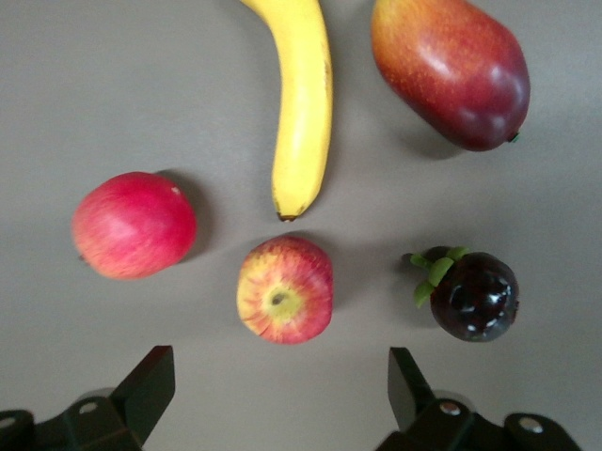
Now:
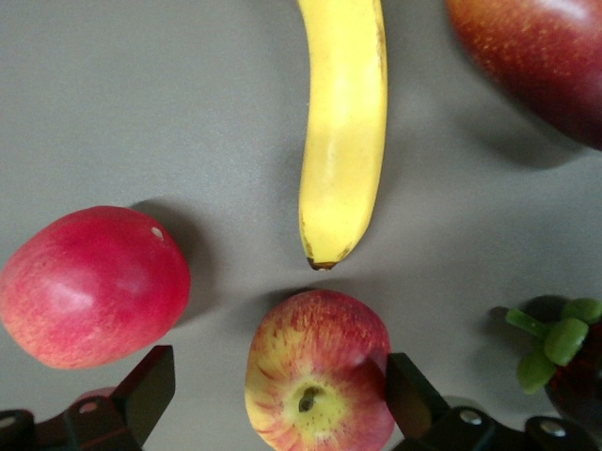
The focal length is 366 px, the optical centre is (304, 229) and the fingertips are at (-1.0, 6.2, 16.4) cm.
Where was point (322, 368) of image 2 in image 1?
[287, 277]
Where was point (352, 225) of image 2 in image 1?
[306, 190]
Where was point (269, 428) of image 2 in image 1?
[252, 316]
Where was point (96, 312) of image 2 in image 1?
[139, 237]
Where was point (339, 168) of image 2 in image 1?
[298, 152]
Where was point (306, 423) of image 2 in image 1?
[275, 314]
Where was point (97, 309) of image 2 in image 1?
[139, 235]
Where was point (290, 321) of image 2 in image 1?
[268, 250]
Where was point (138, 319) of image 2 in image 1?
[164, 245]
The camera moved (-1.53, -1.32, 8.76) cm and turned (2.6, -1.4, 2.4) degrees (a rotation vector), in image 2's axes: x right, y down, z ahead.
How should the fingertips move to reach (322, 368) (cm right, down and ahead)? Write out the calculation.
Match in image 1: (287, 277)
Lens distortion: small
Corrected for the turn = (287, 277) rotated by (-2.6, 1.4, -2.4) degrees = (298, 294)
Parallax in y = 294 − 368 = -74 px
Pixels from centre = 294 − 229 = 65 px
Depth = (focal length × move down − pixels from centre × move ahead) ÷ parallax = (366 × (-1.32) − 65 × 8.76) ÷ (-74) = (-483.12 − 569.4) ÷ (-74) = -1052.52 ÷ (-74) = 14.2 cm
Right of the camera = (x − centre x) × depth ÷ focal length = (322 − 304) × 14.2 ÷ 366 = 0.7 cm
Down from the camera = (y − centre y) × depth ÷ focal length = (368 − 229) × 14.2 ÷ 366 = 5.4 cm
From the fingertips = (right, down, depth) − fingertips = (0.7, 5.4, 14.2) − (-1.0, 6.2, 16.4) = (1.7, -0.8, -2.2) cm
Between the fingers? yes
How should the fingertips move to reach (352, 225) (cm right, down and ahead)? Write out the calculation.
Match in image 1: (306, 190)
Lens distortion: small
Corrected for the turn = (306, 190) rotated by (-2.6, 1.4, -2.4) degrees = (314, 206)
Parallax in x = 314 − 352 = -38 px
Pixels from centre = 314 − 304 = 10 px
Depth = (focal length × move right − pixels from centre × move ahead) ÷ parallax = (366 × (-1.53) − 10 × 8.76) ÷ (-38) = (-559.98 − 87.6) ÷ (-38) = -647.58 ÷ (-38) = 17.0 cm
Right of the camera = (x − centre x) × depth ÷ focal length = (352 − 304) × 17.0 ÷ 366 = 2.2 cm
Down from the camera = (y − centre y) × depth ÷ focal length = (225 − 229) × 17.0 ÷ 366 = -0.2 cm
From the fingertips = (right, down, depth) − fingertips = (2.2, -0.2, 17.0) − (-1.0, 6.2, 16.4) = (3.2, -6.4, 0.6) cm
Between the fingers? no
